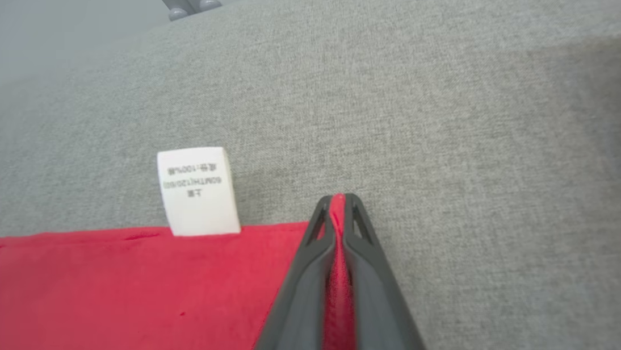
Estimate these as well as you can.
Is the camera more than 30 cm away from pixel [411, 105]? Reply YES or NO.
NO
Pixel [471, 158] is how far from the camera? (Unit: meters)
0.105
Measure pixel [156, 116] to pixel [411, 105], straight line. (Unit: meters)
0.145
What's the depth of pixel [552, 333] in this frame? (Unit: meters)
0.074
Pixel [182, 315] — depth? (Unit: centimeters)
10.3
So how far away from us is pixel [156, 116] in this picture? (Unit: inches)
6.7
